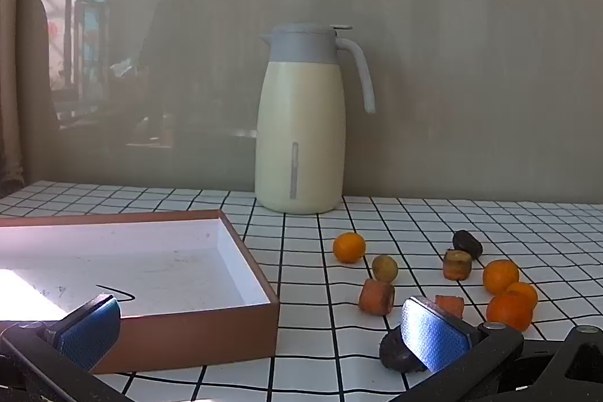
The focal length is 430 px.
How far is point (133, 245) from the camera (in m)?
0.460
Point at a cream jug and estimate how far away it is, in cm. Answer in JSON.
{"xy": [302, 103], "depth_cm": 58.5}
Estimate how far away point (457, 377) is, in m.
0.071
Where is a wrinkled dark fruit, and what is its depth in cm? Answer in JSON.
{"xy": [397, 357], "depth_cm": 27.5}
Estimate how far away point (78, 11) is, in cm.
70.9
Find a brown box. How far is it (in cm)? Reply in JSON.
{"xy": [130, 261], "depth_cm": 44.1}
